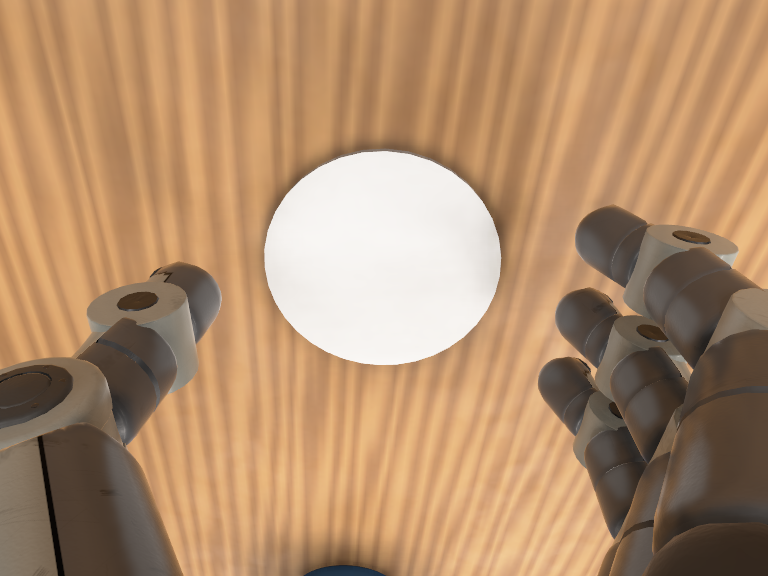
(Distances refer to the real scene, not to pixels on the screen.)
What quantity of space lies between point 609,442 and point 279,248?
14.4 centimetres

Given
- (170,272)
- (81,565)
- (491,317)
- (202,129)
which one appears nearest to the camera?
(81,565)

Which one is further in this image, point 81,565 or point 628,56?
point 628,56

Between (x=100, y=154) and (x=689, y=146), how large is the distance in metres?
0.238

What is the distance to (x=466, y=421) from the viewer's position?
0.249m

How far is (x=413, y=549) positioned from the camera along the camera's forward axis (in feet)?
1.011

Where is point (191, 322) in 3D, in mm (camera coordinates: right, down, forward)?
(-59, 11, 136)

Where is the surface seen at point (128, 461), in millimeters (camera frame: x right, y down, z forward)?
(-49, 33, 85)

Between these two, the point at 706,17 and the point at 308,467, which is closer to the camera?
the point at 706,17

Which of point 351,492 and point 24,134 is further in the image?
point 351,492

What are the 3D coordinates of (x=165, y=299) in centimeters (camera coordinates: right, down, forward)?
(-6.4, 0.3, 12.9)

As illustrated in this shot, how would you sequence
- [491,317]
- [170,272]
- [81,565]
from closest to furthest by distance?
[81,565] < [170,272] < [491,317]

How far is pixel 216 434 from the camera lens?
0.846 ft

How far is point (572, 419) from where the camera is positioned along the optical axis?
0.506ft

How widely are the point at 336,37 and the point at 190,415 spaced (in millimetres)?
208

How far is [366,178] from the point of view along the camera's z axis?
0.582 feet

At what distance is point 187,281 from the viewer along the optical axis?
0.469ft

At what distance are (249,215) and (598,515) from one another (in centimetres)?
28.2

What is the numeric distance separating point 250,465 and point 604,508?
209 mm

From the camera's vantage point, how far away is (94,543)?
0.065 meters

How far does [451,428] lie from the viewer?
252mm

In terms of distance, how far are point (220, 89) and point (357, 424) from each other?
0.593ft

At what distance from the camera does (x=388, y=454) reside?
263mm
